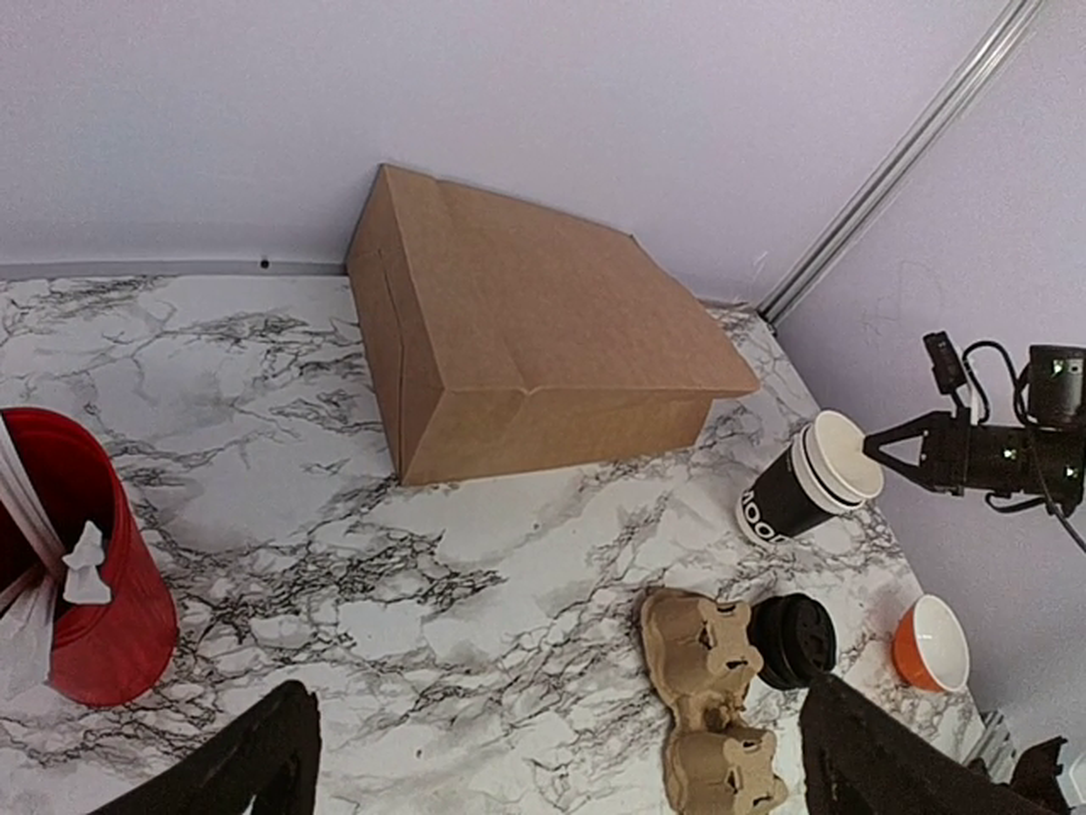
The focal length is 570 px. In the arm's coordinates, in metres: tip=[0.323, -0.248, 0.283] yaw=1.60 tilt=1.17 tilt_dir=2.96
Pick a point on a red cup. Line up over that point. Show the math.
Red cup: pixel (111, 649)
Where the gripper would land: (362, 777)
Offset right in the picture ≈ -0.136 m
Offset up in the picture ≈ 0.026 m
Picture right, in the arm's axes = (cos(yaw), sin(yaw)) = (cos(1.60), sin(1.60)) = (-0.029, 1.000)
Picture up, in the arm's axes = (-sin(yaw), cos(yaw)) = (-1.000, -0.029)
Move = offset right × picture right + offset up × picture up = -0.136 × (-0.029, 1.000) + 0.026 × (-1.000, -0.029) = (-0.022, -0.137) m
Target = tip + move = (0.323, -0.248) + (-0.022, -0.137) = (0.301, -0.385) m
Distance to move = √((-0.022)² + (-0.137)²) = 0.139 m
Lined up to begin with (within 0.02 m)? 0.139 ≥ 0.02, so no
